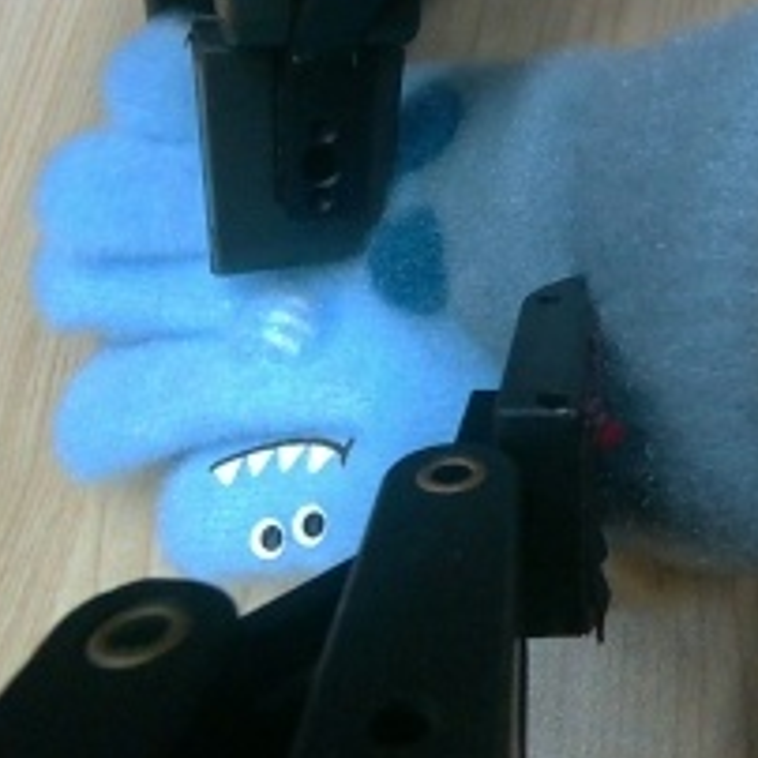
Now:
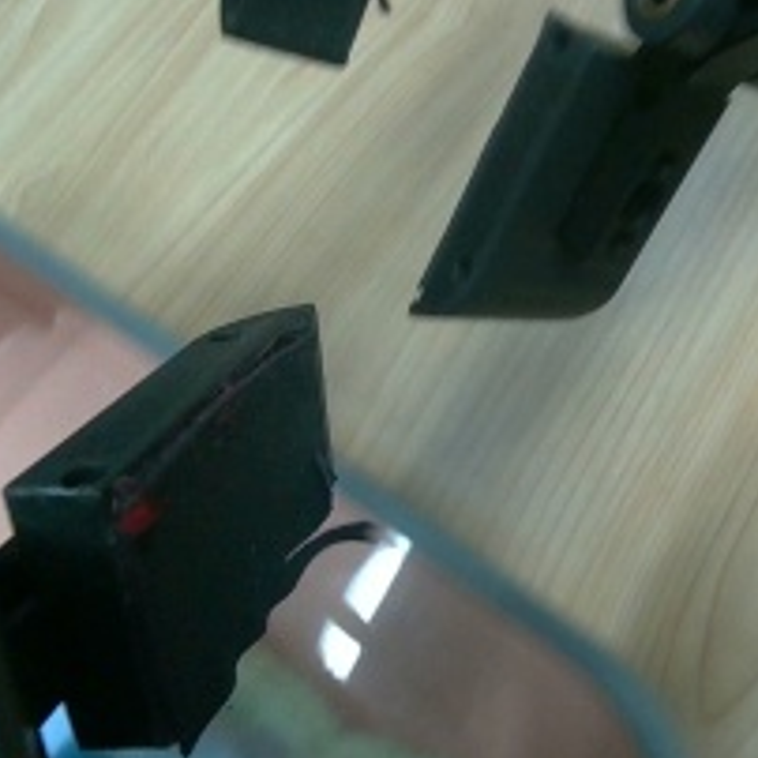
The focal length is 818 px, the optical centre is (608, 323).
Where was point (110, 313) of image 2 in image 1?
out of view
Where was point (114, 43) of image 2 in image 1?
out of view
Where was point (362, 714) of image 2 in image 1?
out of view
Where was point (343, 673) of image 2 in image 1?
out of view
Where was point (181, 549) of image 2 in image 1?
on the gripper
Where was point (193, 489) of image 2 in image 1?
on the gripper
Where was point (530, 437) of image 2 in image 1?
out of view
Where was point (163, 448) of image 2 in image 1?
on the gripper
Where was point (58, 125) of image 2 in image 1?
out of view
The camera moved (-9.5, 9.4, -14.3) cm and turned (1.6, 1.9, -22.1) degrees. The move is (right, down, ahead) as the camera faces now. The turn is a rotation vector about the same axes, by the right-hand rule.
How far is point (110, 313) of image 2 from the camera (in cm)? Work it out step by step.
Same point in image 1: out of view, so can't triangulate
Depth by eye ≈ 25.7 cm
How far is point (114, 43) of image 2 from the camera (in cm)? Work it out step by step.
Same point in image 1: out of view, so can't triangulate
Depth by eye ≈ 31.3 cm
